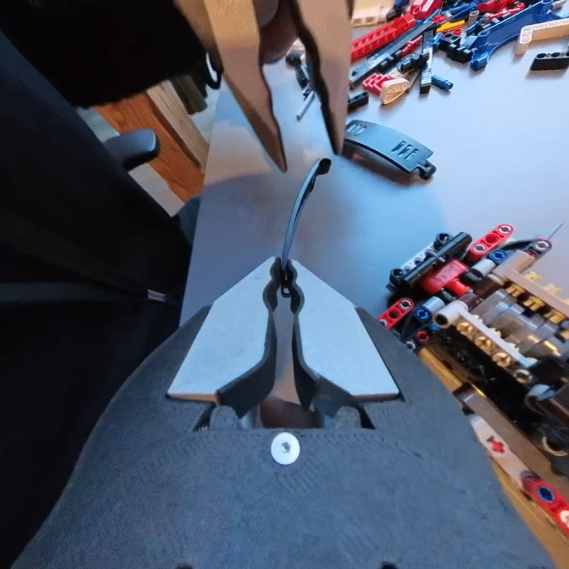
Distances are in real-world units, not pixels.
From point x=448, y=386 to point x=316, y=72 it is 19.4 cm.
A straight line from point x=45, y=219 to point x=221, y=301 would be 15.7 cm long.
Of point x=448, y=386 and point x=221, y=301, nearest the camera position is point x=221, y=301.
